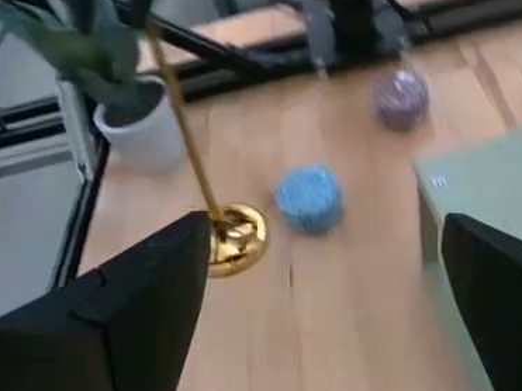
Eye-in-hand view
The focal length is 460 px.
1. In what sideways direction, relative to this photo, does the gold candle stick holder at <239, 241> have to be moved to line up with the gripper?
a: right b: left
a
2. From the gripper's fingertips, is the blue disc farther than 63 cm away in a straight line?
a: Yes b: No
b
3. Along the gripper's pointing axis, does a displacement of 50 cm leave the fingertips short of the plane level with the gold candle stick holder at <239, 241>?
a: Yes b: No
b
